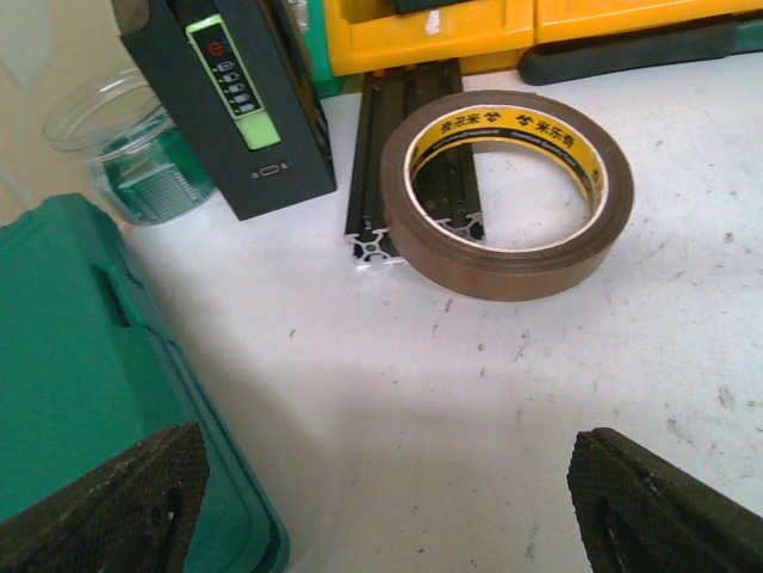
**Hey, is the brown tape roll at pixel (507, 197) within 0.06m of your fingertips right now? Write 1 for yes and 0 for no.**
0

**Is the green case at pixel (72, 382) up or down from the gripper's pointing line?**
down

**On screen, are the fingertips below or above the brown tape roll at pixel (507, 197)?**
below

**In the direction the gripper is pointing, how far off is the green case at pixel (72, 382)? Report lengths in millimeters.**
53

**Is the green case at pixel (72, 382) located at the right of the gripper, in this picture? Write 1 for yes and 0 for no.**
0

